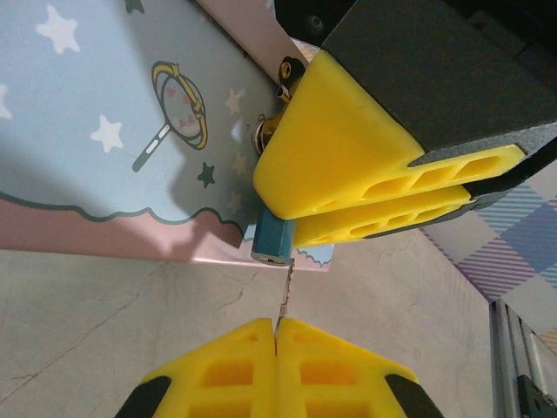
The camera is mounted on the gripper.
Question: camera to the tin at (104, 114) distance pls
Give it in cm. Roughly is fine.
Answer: 6

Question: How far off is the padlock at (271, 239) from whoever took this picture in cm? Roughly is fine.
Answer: 9

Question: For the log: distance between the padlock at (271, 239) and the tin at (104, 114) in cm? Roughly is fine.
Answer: 5

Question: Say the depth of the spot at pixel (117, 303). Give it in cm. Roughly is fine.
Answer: 18

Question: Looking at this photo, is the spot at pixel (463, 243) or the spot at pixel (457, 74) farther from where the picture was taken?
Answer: spot at pixel (463, 243)

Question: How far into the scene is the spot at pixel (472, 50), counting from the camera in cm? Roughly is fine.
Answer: 8

